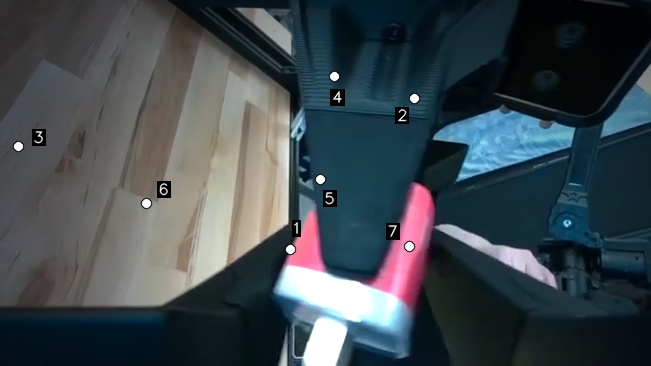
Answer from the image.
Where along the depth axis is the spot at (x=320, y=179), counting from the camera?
Its depth is about 7.7 centimetres.
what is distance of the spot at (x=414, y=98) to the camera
It's about 7.9 centimetres away.
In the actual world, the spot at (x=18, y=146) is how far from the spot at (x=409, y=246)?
~33.2 centimetres
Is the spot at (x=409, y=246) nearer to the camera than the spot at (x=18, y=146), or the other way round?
Pretty sure it's the spot at (x=409, y=246).
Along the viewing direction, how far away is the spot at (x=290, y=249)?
8.5 centimetres or so.
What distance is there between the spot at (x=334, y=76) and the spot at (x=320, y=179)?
About 2.7 centimetres apart.
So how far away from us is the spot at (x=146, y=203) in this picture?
Approximately 33.0 centimetres.
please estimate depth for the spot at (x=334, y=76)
Somewhere near 8.2 centimetres.
